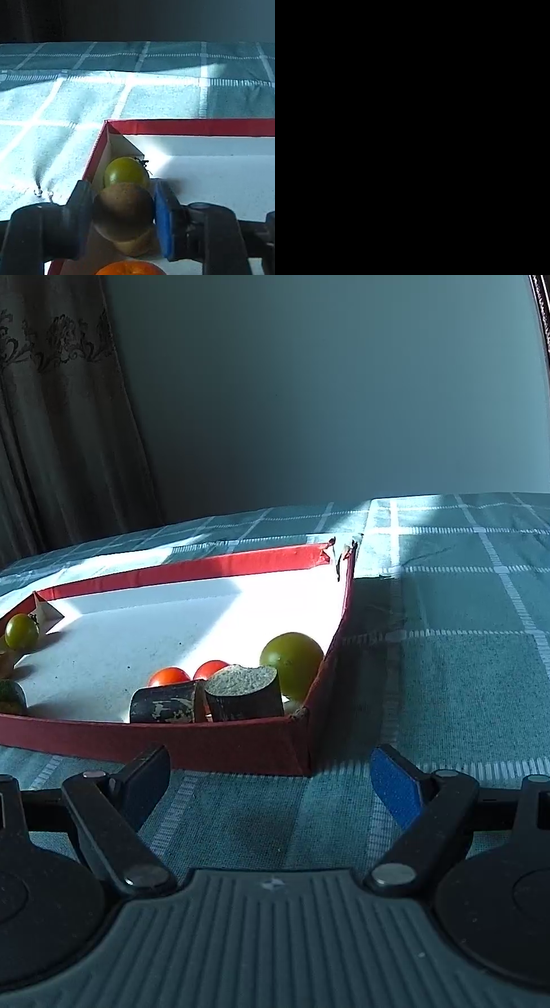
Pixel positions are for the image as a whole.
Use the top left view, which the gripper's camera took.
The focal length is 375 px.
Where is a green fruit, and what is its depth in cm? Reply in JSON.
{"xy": [126, 172], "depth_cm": 26.2}
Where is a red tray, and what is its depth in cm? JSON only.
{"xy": [260, 126], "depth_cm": 30.7}
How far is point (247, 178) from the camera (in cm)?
28.5
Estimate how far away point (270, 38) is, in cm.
107.8
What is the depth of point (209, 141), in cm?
31.5
